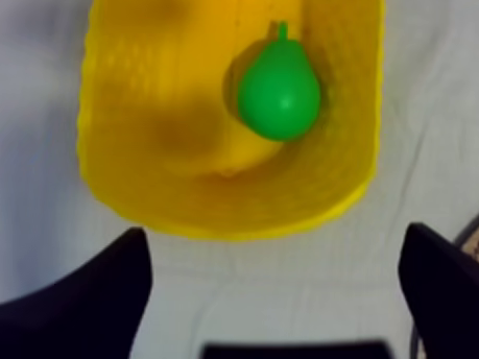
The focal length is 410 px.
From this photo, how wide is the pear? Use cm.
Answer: 6.1
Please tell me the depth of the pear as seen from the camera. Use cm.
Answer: 28.8
